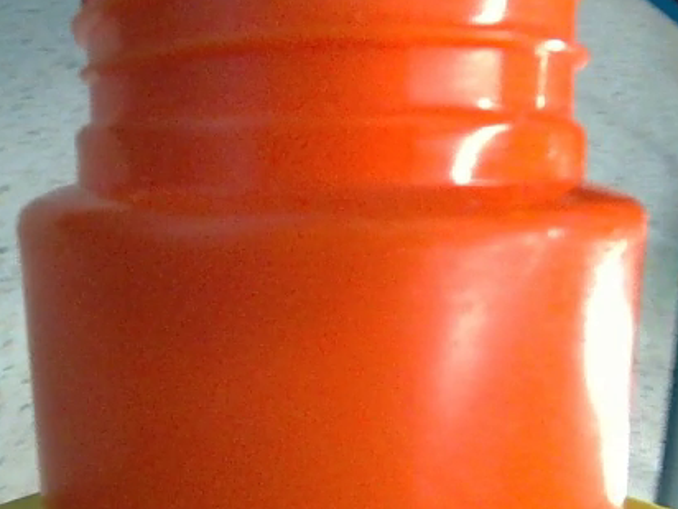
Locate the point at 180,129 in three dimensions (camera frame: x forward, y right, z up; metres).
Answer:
(0.050, -0.012, 0.010)

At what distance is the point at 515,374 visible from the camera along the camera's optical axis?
4.8cm

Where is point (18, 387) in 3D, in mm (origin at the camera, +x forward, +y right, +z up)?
(237, -121, -50)

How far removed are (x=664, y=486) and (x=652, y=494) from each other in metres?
0.011

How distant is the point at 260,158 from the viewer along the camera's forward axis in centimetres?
4.9

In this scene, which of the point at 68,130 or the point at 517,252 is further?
the point at 68,130

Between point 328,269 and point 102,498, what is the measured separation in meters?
0.027

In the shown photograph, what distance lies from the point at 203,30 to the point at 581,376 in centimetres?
4.0

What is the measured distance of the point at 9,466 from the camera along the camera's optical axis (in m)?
0.225

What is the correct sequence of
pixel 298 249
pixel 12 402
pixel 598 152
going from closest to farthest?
pixel 298 249 < pixel 12 402 < pixel 598 152

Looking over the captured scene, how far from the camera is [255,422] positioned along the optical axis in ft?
0.151

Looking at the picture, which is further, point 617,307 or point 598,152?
point 598,152

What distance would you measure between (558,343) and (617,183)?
43.2 cm

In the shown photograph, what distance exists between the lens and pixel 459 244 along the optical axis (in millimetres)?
46

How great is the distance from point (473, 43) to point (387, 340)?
0.078 feet

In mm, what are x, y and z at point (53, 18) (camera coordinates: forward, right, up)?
(308, -138, 114)

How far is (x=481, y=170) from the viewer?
0.051 meters

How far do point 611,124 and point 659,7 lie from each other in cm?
18.3

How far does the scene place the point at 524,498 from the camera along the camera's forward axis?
0.050 metres

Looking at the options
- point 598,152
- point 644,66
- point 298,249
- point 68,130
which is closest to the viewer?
point 298,249

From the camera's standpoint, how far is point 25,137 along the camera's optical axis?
277mm

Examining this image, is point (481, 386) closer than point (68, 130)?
Yes

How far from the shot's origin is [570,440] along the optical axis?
5.1cm
